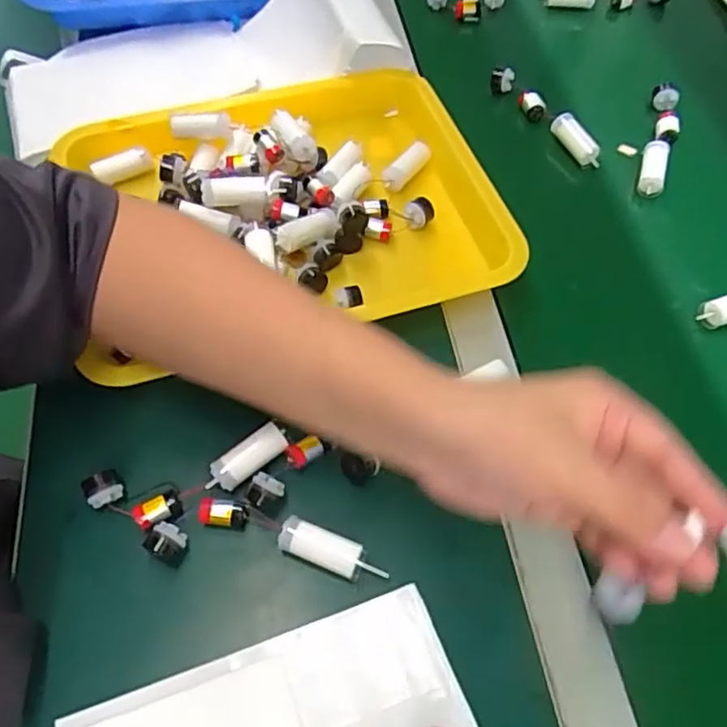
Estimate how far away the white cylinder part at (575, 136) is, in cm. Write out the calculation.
Opposite edges: (556, 116), (599, 166)
Actual span ≈ 5.9 cm
Apparent span = sqrt((599 - 556)^2 + (166 - 116)^2) = 66 px
Focal length ≈ 620 px
Depth = focal length * actual span / apparent span = 620 * 5.9 / 66 = 55.4 cm
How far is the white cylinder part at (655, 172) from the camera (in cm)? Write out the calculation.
Opposite edges: (659, 139), (648, 198)
Actual span ≈ 5.2 cm
Apparent span = sqrt((659 - 648)^2 + (198 - 139)^2) = 60 px
Depth = focal length * actual span / apparent span = 620 * 5.2 / 60 = 53.7 cm
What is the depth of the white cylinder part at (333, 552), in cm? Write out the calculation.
Opposite edges: (280, 530), (388, 576)
Actual span ≈ 6.9 cm
Apparent span = sqrt((388 - 280)^2 + (576 - 530)^2) = 117 px
Depth = focal length * actual span / apparent span = 620 * 6.9 / 117 = 36.6 cm
